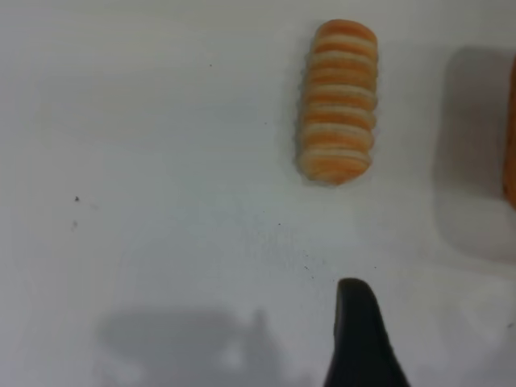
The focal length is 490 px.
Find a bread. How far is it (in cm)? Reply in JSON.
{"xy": [337, 101], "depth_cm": 40.6}
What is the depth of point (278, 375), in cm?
37.7
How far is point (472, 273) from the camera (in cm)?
42.1
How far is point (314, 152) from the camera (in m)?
0.40
